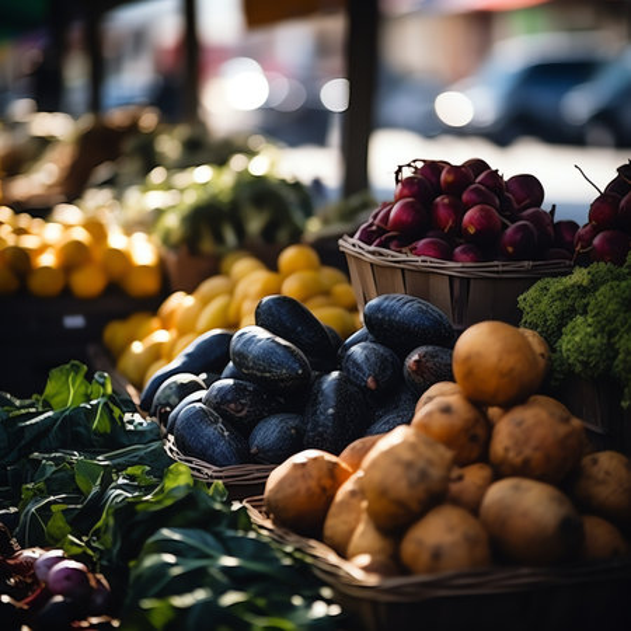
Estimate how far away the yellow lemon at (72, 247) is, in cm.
478.9
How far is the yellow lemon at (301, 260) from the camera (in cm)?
380.9
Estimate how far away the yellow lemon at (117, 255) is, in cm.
485.5
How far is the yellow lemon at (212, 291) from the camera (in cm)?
400.4
